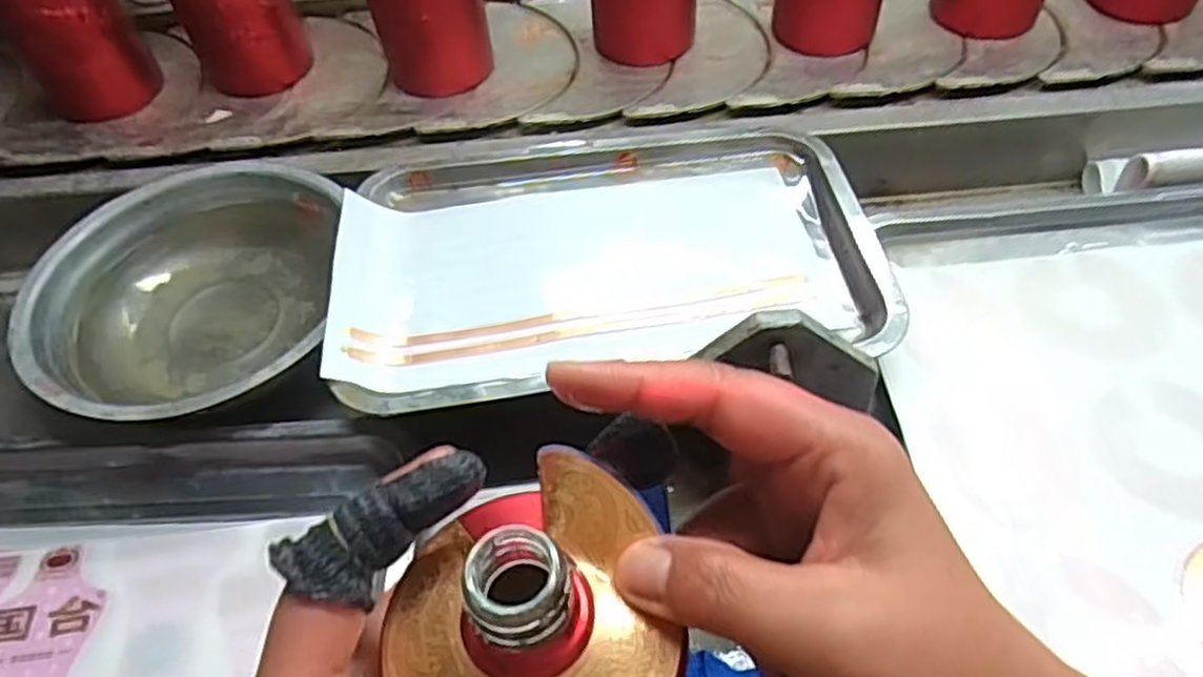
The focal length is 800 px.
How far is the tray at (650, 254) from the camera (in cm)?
47.4
